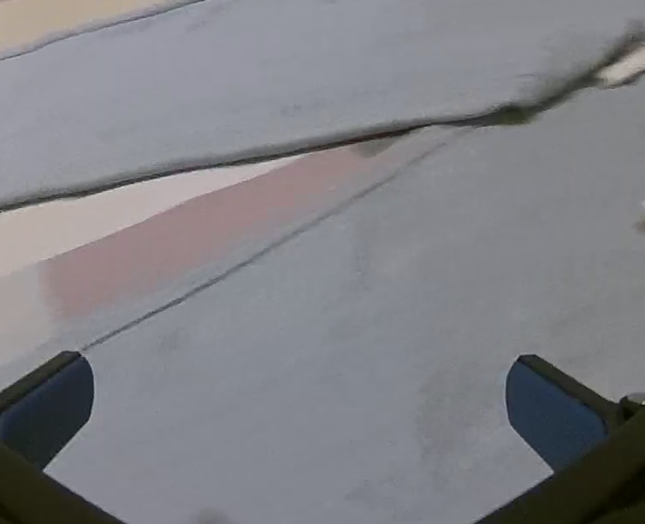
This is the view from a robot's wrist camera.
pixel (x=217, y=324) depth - 26 centimeters.
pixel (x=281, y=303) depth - 26 centimeters.
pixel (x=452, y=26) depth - 42 centimeters.
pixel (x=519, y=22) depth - 42 centimeters.
